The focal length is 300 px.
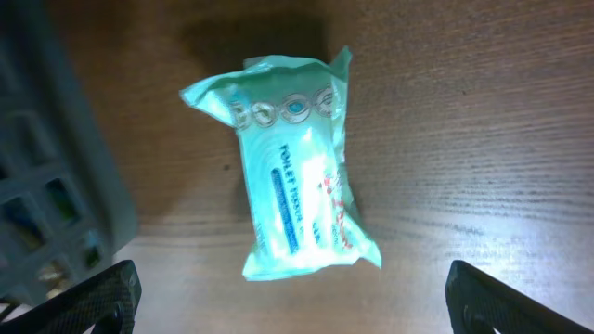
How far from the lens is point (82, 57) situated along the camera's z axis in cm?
18.5

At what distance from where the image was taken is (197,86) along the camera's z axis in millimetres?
143

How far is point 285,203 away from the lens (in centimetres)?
15.0

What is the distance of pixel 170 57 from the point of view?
0.569 feet

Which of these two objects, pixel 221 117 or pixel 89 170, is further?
pixel 89 170

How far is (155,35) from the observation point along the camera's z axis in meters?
0.170

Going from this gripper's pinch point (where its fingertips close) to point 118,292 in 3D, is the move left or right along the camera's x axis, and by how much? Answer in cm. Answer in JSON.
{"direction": "left", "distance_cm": 4.9}

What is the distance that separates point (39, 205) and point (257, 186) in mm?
110

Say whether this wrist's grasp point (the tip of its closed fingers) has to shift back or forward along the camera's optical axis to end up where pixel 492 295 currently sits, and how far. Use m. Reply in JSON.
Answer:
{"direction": "back", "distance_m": 0.022}

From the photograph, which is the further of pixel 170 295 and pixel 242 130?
pixel 170 295

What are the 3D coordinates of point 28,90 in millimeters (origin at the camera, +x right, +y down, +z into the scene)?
(-140, -40, 157)

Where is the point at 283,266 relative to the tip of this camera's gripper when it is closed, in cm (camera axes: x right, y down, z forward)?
(-0.6, 2.1, 7.4)

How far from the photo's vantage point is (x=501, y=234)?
173 millimetres

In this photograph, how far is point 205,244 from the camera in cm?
22.2

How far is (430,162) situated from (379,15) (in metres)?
0.081

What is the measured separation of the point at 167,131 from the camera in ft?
0.631

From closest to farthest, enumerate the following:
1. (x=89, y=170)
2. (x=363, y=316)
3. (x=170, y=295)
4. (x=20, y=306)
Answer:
(x=20, y=306) < (x=89, y=170) < (x=363, y=316) < (x=170, y=295)

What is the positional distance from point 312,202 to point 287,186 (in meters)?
0.015

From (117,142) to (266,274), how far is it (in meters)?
0.134

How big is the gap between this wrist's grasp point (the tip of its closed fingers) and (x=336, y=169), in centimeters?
6.3

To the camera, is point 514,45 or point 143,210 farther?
point 143,210

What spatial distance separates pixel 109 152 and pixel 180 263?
0.097 metres

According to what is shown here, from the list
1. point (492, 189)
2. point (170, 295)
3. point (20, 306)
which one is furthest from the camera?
point (170, 295)

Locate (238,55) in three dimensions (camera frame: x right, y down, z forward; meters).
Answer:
(-0.030, -0.061, 0.165)

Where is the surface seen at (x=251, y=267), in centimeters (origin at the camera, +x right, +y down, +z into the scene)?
(-2.5, 5.9, 17.6)

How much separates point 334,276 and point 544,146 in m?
0.144

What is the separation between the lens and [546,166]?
0.154 metres
